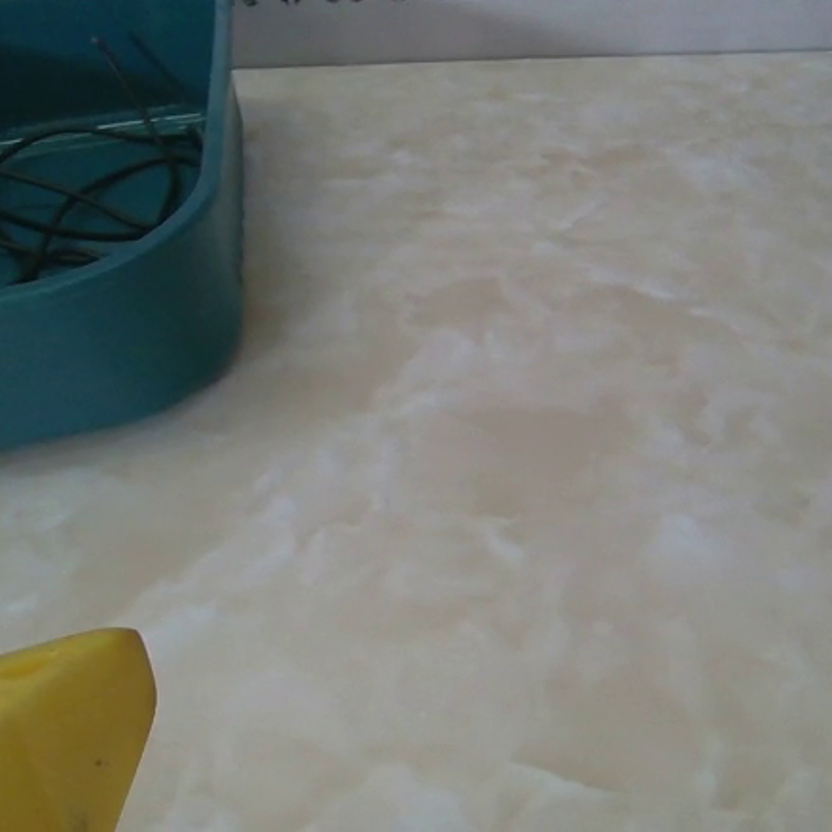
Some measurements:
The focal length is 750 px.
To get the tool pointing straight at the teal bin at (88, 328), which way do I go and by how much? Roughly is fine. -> 11cm to the left; 0cm up
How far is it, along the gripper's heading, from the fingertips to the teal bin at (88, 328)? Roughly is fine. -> 12cm
